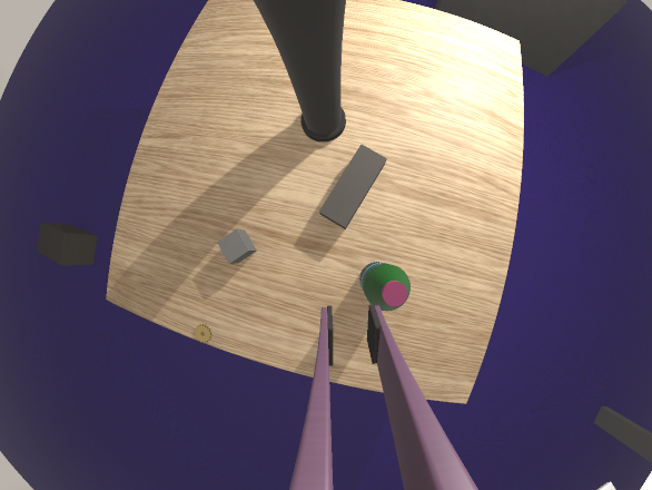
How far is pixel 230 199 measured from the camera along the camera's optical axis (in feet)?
1.851

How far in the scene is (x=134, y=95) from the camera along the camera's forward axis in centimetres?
142.8

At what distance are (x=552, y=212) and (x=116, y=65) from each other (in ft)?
9.926

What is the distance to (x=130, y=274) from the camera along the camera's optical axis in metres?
0.577

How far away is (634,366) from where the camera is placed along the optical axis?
112.9 cm

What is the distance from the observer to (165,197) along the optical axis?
57.6 cm

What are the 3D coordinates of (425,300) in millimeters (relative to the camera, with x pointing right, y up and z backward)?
(193, -106, -532)

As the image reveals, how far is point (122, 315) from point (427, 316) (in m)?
1.657

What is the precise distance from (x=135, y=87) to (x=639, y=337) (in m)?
3.960

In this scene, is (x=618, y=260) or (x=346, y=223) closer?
(x=346, y=223)

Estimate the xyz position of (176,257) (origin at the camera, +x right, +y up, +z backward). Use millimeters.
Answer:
(-323, -27, -569)

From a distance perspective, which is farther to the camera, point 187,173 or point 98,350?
point 98,350

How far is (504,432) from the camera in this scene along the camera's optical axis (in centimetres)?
121.0

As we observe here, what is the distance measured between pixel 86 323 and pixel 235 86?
1.830m

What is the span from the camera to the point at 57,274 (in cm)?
143.8

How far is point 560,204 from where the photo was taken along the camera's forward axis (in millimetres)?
1232

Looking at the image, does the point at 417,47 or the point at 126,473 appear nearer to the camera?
the point at 417,47
